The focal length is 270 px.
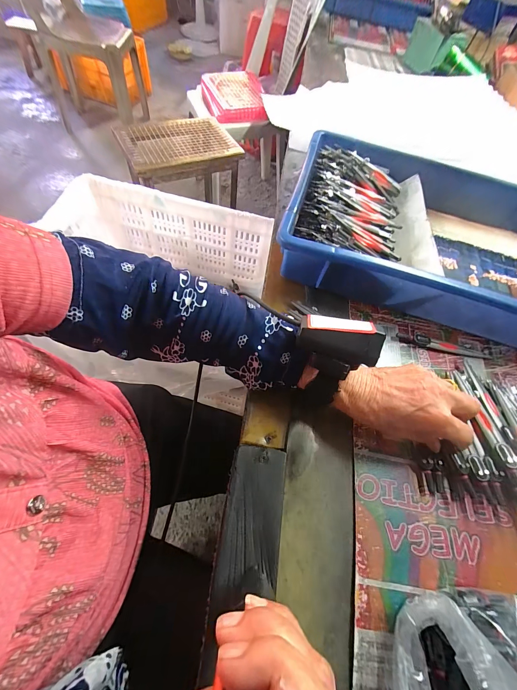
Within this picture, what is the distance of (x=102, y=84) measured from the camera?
1618mm

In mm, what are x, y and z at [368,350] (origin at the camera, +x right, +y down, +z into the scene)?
(90, 4, 221)

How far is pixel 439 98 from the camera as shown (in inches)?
27.64

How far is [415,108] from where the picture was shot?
729mm

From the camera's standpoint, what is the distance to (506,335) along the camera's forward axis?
35.1cm

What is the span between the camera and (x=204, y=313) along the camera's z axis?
25.2cm

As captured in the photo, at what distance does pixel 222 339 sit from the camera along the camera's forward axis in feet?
0.843

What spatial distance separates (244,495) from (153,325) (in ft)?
0.591

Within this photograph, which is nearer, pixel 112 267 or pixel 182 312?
pixel 112 267

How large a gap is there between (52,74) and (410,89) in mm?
2095

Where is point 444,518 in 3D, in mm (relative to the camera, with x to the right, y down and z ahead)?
(181, 168, 262)

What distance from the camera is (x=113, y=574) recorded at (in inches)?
10.71

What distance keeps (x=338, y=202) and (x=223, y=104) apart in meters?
1.097

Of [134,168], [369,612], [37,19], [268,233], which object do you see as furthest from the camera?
[37,19]

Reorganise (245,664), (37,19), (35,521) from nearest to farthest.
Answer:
(245,664) < (35,521) < (37,19)

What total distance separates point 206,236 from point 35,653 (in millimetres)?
698

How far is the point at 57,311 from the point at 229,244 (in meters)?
0.559

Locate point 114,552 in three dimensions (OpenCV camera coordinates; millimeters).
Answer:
(-148, 211, 275)

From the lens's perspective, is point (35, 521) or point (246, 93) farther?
point (246, 93)

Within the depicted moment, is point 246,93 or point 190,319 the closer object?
point 190,319

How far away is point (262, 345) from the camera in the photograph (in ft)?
0.833

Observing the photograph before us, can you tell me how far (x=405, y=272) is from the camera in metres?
0.305

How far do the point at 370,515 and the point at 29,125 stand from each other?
2.497m
